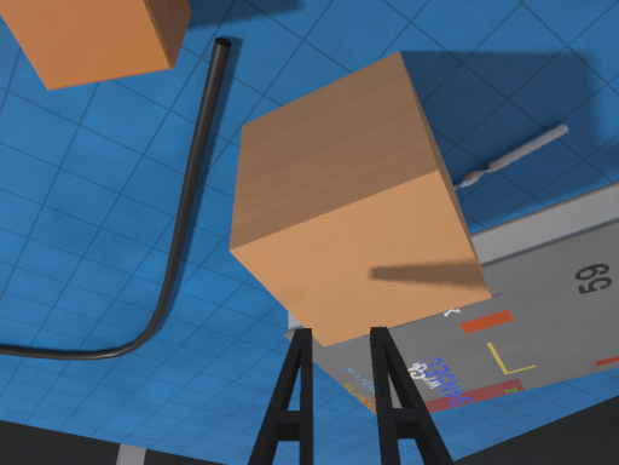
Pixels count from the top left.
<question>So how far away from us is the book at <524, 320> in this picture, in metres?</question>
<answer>0.229</answer>
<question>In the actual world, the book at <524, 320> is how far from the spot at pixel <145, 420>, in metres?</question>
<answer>0.258</answer>
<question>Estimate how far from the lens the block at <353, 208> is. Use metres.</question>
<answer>0.121</answer>
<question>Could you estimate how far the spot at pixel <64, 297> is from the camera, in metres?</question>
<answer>0.237</answer>
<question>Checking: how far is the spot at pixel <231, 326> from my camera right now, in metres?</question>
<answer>0.260</answer>
